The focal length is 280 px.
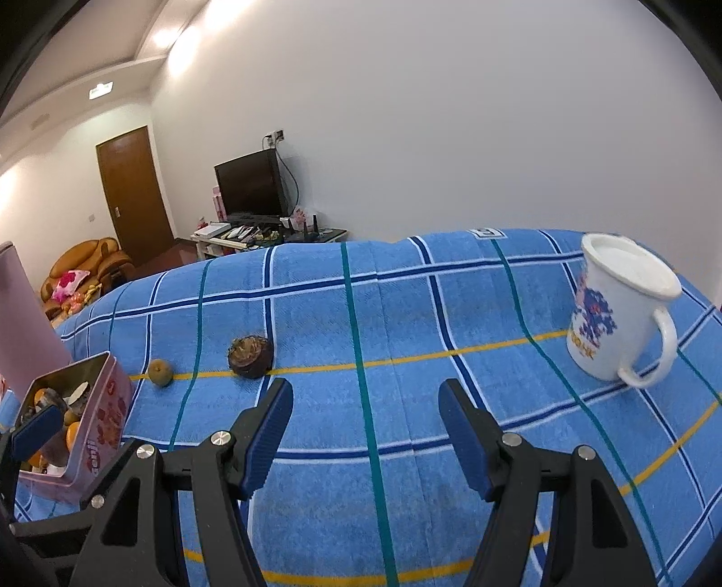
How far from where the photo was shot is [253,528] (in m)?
0.11

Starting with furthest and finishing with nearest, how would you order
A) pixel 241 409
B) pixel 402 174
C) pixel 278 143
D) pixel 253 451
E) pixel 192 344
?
1. pixel 278 143
2. pixel 402 174
3. pixel 192 344
4. pixel 241 409
5. pixel 253 451

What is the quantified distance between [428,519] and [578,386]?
15.6cm

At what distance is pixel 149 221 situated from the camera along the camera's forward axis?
3067 mm

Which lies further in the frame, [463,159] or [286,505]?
[463,159]

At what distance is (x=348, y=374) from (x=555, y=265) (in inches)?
9.49

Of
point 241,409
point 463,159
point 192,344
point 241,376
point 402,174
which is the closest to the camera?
point 241,409

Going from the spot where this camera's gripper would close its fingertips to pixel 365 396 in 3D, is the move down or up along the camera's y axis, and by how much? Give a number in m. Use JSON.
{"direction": "down", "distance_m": 0.025}

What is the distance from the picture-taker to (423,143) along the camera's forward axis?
3.377 feet

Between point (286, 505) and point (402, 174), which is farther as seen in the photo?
point (402, 174)

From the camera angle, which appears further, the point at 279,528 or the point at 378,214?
the point at 378,214

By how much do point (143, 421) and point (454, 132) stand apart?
1256 millimetres

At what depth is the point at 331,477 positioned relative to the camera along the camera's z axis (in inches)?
5.68

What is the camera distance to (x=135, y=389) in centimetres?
21.0

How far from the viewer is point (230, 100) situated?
1.49m

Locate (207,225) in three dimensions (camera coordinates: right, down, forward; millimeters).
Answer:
(-1405, -767, 2113)

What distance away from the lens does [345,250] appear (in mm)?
272

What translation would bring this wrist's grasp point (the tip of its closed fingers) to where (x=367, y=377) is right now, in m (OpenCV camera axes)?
(0.001, 0.015, 0.082)

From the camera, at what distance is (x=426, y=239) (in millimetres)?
273

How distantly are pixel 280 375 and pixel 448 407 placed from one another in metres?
0.16

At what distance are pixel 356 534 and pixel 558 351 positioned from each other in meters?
0.22

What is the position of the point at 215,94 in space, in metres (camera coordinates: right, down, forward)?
(-1.256, -1.825, 1.533)

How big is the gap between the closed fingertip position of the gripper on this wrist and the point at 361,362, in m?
0.10

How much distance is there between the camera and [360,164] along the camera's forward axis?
1262 millimetres

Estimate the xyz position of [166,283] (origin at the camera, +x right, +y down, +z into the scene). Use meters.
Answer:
(-0.239, -0.034, 0.271)

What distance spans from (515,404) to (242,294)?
0.26m

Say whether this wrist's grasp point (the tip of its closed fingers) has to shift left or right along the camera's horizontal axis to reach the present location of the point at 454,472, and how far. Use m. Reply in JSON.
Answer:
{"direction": "right", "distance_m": 0.052}
